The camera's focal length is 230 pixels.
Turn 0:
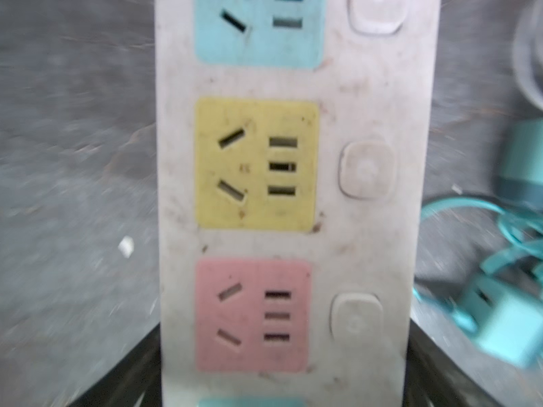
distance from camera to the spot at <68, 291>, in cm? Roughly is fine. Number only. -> 16
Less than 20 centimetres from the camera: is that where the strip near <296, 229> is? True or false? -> True
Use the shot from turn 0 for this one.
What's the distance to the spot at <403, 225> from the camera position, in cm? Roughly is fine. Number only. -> 7
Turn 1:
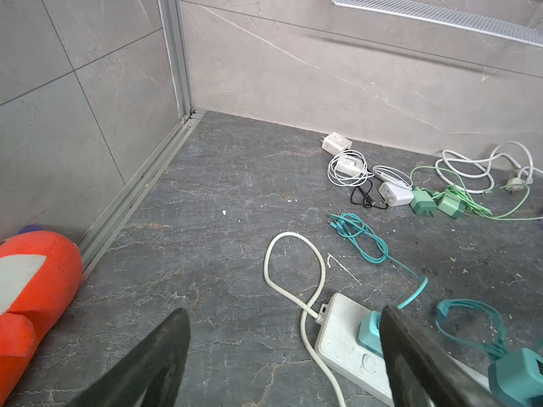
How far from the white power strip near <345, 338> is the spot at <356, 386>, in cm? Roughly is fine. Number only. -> 5
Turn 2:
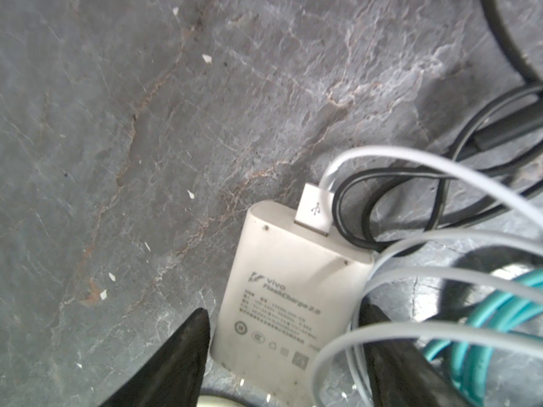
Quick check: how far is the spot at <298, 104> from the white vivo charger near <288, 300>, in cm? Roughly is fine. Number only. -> 7
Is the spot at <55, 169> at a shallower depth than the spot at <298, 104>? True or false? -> False
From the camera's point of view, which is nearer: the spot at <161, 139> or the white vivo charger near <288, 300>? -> white vivo charger near <288, 300>
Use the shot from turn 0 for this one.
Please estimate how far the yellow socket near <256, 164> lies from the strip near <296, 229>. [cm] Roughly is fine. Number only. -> 2
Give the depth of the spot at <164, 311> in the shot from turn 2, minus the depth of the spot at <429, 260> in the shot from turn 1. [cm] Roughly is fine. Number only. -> -27
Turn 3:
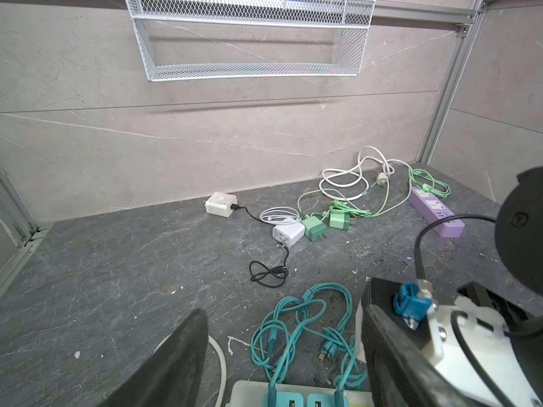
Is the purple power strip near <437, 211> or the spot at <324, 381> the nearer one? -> spot at <324, 381>
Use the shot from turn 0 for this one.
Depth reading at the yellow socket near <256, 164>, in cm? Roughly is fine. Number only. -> 7
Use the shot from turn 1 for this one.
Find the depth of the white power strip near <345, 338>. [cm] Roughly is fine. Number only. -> 29
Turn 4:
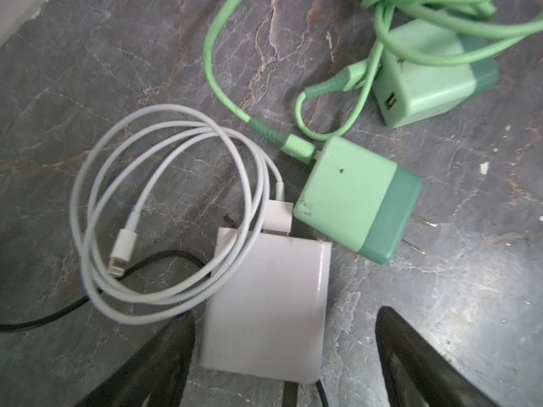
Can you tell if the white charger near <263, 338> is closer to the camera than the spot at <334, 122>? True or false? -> True
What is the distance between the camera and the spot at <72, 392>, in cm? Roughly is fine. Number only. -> 13
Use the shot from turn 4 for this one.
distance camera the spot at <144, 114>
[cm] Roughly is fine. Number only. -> 13
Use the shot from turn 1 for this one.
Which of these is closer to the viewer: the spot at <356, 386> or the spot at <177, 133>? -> spot at <356, 386>
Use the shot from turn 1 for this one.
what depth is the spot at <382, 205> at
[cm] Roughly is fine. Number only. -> 48
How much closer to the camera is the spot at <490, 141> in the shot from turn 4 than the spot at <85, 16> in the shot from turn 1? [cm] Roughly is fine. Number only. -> 23
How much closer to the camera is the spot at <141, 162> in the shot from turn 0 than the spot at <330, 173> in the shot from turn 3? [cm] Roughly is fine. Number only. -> 59
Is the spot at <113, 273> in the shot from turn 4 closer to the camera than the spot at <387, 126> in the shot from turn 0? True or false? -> False
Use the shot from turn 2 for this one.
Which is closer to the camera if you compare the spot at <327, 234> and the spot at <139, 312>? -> spot at <327, 234>
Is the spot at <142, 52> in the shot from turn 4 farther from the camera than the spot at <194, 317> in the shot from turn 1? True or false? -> False
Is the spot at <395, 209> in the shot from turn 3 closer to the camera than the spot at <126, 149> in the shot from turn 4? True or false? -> False
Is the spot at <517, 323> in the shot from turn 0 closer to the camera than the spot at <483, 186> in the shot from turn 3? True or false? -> True
